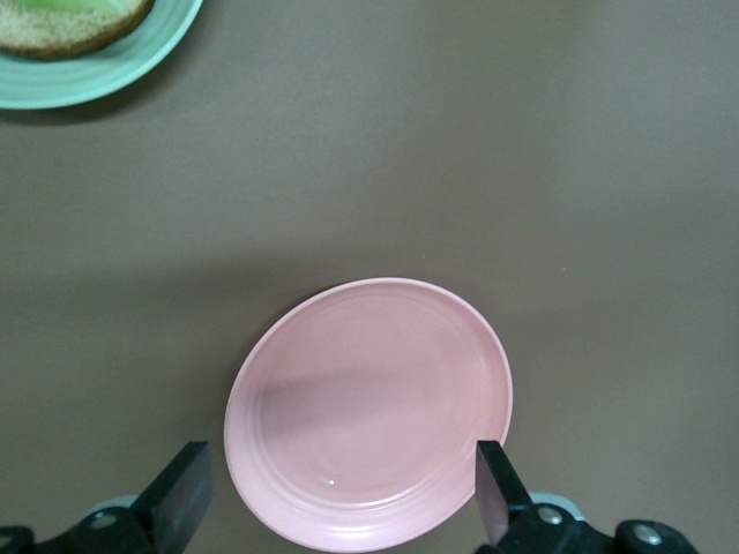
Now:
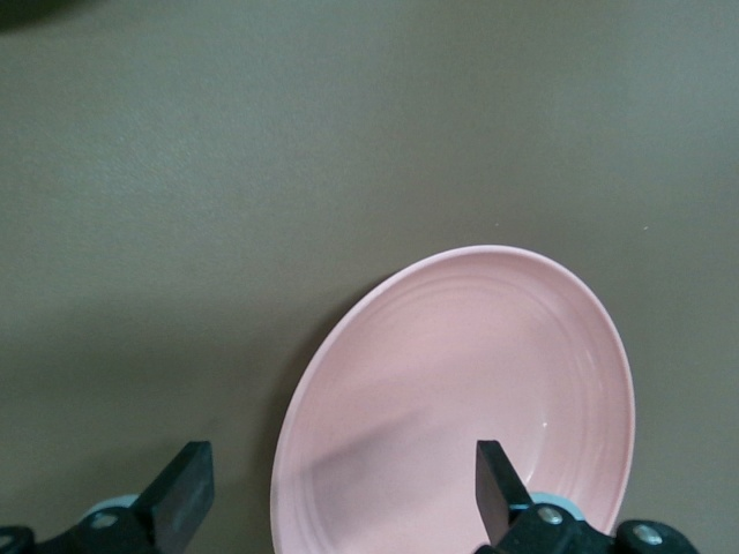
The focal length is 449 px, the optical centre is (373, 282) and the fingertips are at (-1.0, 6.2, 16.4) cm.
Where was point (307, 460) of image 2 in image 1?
[260, 386]
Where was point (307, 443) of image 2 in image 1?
[262, 376]
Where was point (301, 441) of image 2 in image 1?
[257, 374]
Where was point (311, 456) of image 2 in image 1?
[264, 383]
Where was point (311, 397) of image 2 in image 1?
[271, 344]
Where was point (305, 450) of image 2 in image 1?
[259, 380]
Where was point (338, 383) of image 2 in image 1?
[293, 341]
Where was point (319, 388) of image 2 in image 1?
[278, 340]
